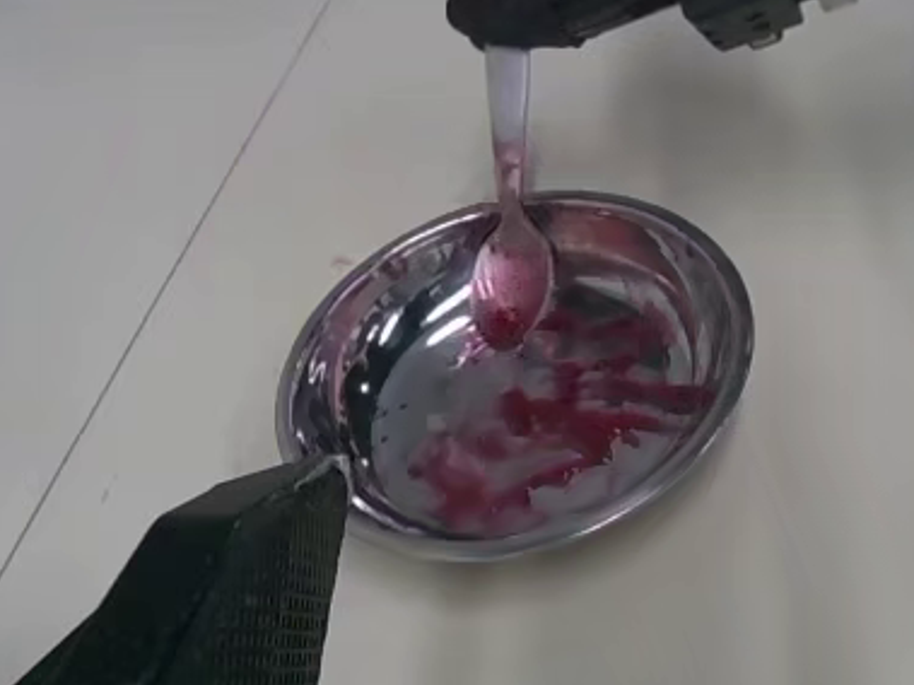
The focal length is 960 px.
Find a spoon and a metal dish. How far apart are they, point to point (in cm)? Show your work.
Spoon: at (512, 276), depth ≈ 31.0 cm
Metal dish: at (389, 384), depth ≈ 29.9 cm
Offset across the image ≈ 5.1 cm
Depth offset = 31.0 − 29.9 = 1.1 cm
Distance = √(offset across the image² + depth offset²) = √(5.1² + 1.1²) = 5.2 cm
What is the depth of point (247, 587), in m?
0.07
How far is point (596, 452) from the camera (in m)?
0.27
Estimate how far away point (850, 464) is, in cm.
25.7
